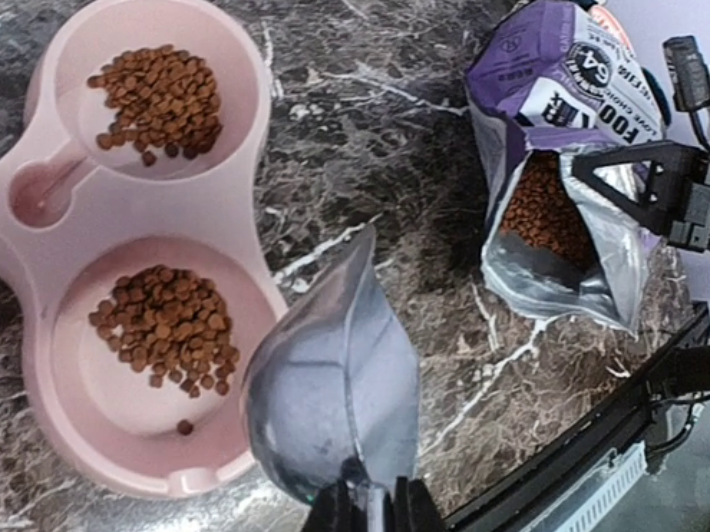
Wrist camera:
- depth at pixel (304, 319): 11.6 centimetres
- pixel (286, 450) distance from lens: 10.0 centimetres
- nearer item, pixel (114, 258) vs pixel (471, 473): Pixel (114, 258)
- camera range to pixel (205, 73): 29.3 centimetres
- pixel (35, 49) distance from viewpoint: 25.3 centimetres
